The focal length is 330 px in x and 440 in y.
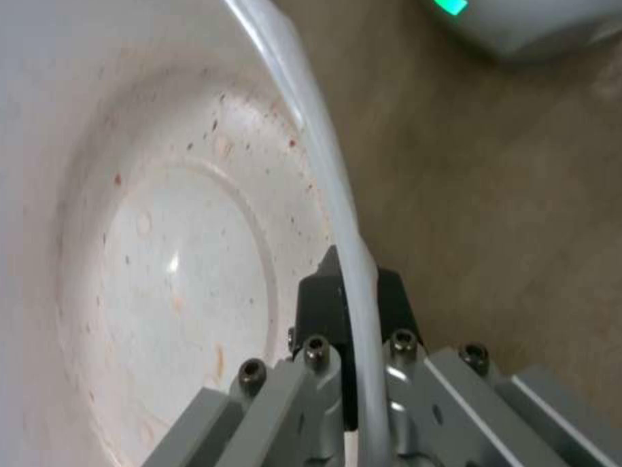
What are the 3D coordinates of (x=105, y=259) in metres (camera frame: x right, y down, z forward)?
(-0.125, 0.012, 0.203)

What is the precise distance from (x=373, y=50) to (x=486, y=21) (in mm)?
315

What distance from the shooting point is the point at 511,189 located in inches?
29.47

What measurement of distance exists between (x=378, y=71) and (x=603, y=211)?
555mm

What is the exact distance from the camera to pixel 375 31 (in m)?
0.862

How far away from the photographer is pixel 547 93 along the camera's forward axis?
70.1 centimetres

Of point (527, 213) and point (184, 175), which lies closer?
point (184, 175)

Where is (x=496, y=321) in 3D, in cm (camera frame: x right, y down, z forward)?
(45.9, 16.4, 80.4)

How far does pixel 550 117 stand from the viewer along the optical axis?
27.66 inches

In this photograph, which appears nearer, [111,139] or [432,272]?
[111,139]

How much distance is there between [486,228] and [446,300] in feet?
0.567

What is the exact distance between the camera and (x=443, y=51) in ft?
2.588

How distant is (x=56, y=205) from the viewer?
0.194 metres

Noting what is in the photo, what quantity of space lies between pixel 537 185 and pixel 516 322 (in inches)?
9.71

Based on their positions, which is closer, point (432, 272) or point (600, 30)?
point (600, 30)

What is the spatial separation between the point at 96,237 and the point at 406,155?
30.40 inches

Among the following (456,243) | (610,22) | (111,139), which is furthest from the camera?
(456,243)

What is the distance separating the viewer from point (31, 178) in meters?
0.184

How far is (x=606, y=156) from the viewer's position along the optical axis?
667mm

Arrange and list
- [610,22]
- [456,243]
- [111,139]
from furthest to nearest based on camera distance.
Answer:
[456,243] → [610,22] → [111,139]

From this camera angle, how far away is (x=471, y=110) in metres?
0.774

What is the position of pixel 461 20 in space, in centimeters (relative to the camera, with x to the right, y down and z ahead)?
(30.0, -31.9, 65.4)
